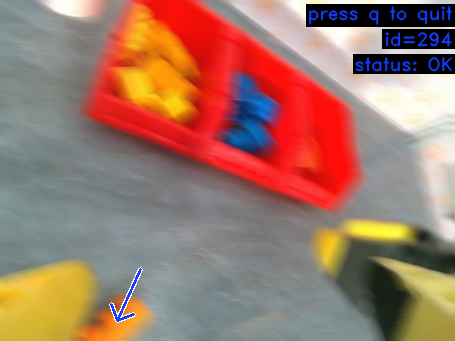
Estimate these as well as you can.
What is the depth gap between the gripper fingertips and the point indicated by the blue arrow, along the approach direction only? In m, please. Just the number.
0.074
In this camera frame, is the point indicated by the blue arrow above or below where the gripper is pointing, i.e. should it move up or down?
down
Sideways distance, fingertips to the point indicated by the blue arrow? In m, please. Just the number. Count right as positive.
-0.085
